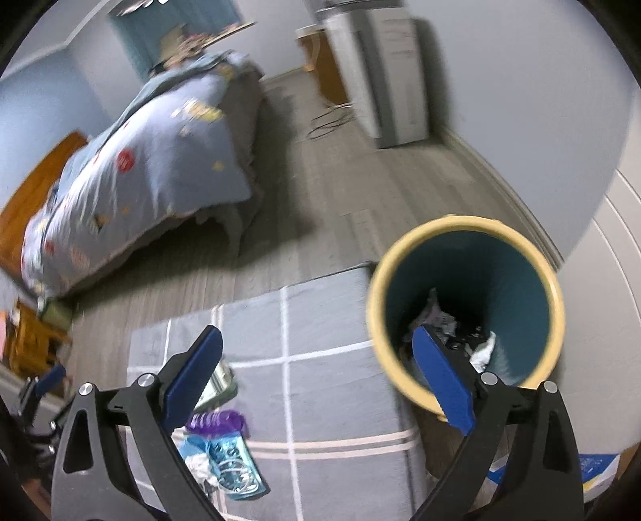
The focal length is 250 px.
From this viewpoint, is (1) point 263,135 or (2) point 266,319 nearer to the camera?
(2) point 266,319

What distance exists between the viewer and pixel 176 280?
813mm

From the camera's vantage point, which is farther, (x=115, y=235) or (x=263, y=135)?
(x=263, y=135)

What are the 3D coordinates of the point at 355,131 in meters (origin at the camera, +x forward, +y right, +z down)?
(1.016, 0.173, -0.605)

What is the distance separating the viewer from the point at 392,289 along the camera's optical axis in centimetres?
30.4

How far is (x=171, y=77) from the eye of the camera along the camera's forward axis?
1.764 ft

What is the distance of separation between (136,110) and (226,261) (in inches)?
25.50

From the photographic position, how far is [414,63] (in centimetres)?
59.0

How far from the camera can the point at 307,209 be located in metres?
0.799

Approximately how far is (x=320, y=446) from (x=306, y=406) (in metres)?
0.054

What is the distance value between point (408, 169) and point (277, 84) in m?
2.271

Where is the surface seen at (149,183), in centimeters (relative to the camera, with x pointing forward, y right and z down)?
(58.0, -49.8, -23.3)

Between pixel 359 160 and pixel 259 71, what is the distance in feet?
5.270

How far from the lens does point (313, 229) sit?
740 mm

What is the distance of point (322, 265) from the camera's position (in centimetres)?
65.5

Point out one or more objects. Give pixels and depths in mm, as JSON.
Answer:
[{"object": "yellow-rimmed teal bin", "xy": [465, 225], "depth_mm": 292}, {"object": "white tissue", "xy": [485, 349], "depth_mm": 365}]

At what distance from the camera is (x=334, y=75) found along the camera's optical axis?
3.626ft

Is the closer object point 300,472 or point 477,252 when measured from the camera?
point 300,472
